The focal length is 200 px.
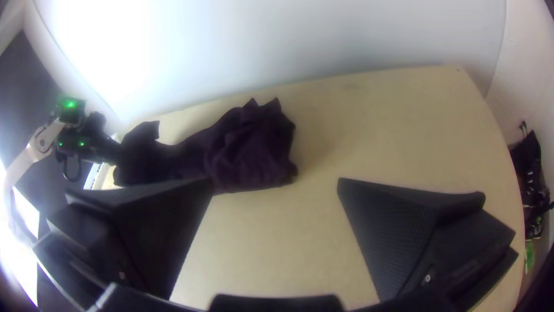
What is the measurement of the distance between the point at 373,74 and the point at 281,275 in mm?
413

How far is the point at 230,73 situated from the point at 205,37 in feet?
0.479

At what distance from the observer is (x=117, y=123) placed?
40.19 inches

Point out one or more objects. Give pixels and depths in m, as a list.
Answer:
- t-shirt [247, 153]: 0.308 m

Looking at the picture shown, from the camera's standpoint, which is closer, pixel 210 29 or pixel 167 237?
pixel 167 237

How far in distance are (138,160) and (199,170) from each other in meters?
0.142

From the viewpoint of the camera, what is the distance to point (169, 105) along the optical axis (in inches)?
30.19

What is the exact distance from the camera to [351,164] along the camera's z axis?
0.947 feet

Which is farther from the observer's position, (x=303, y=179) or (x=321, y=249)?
(x=303, y=179)

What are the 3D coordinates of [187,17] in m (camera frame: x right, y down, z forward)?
(-0.248, -0.319, 0.440)

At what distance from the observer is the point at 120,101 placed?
0.809 metres

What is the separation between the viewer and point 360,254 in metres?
0.206

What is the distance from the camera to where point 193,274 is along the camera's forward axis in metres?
0.256

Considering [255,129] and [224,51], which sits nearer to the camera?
[255,129]

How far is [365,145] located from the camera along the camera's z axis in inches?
11.71

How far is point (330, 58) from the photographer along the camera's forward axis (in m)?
0.505

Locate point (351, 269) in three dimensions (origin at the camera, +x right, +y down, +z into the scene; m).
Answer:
(0.095, 0.176, 0.197)

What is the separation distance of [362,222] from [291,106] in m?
0.346
